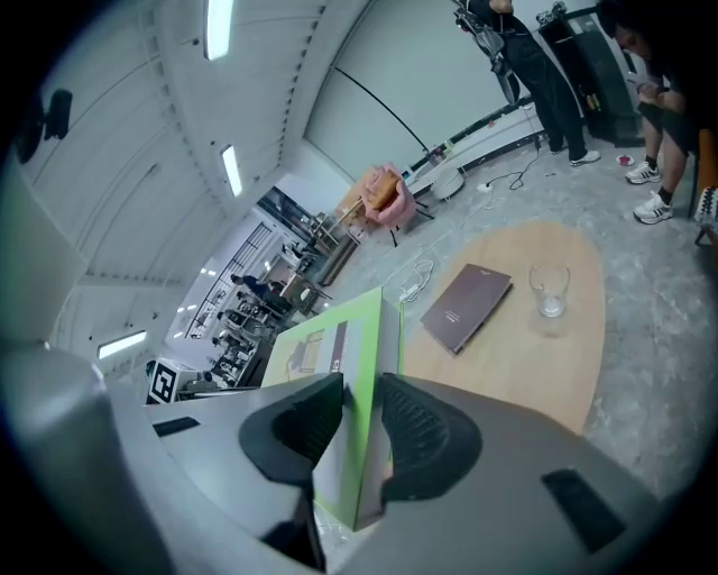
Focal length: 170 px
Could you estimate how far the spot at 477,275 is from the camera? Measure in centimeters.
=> 47.1 centimeters
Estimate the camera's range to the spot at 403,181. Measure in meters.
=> 1.889 meters
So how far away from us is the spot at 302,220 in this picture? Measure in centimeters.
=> 570.9 centimeters
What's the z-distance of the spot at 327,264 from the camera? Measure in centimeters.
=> 461.2 centimeters
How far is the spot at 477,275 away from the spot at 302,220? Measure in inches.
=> 249.7 inches
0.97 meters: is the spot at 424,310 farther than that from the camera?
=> Yes
